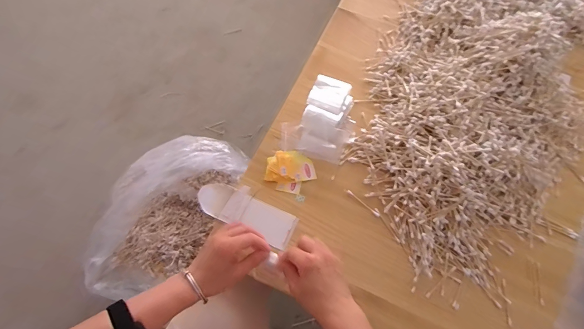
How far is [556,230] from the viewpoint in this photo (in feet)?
1.724

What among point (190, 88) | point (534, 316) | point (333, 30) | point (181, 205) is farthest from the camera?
point (190, 88)

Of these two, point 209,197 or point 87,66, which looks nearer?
point 209,197

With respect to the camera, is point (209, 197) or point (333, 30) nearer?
point (209, 197)

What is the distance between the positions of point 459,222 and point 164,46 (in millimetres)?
1194

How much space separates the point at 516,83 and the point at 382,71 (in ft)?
0.784

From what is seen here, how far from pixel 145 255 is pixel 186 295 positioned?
551mm

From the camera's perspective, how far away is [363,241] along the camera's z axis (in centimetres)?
53.5

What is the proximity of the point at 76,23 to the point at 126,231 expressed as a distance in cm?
86.7

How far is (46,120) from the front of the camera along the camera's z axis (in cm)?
116.9

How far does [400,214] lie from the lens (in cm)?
54.1

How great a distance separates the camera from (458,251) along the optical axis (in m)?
0.517

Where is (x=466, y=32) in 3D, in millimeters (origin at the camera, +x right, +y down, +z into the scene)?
(344, -260, 640)

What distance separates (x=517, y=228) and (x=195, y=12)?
50.78 inches

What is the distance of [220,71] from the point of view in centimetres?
120.9

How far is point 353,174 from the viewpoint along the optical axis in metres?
0.578

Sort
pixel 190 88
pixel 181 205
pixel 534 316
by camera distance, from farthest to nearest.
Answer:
pixel 190 88, pixel 181 205, pixel 534 316

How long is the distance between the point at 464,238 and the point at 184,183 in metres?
0.717

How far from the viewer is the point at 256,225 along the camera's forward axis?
548 millimetres

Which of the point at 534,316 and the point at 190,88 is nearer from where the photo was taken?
the point at 534,316

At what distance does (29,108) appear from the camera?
1.153 metres

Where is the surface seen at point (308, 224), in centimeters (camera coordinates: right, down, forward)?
(2.8, 10.1, 54.8)

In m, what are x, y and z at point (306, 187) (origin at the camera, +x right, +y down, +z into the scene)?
(0.026, 0.041, 0.571)
